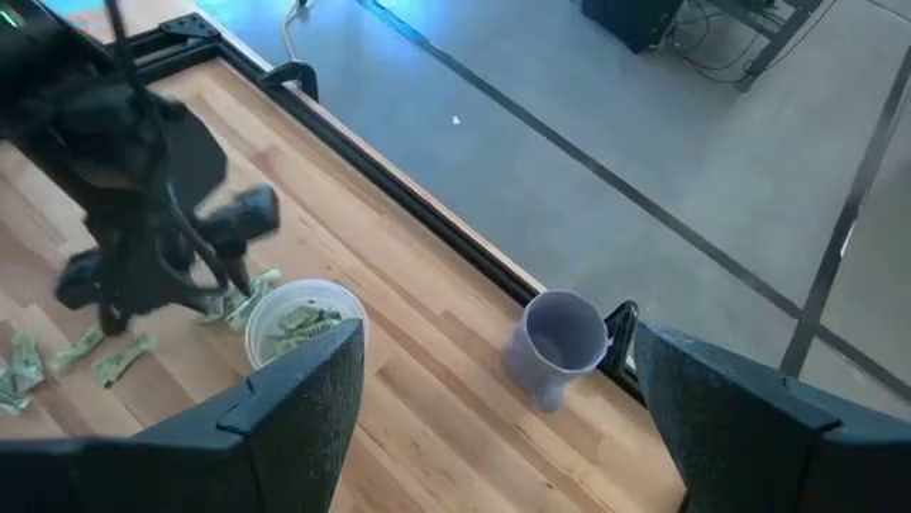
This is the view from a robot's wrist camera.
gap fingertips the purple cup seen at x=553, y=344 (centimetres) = 42.0
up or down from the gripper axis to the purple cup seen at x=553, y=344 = down
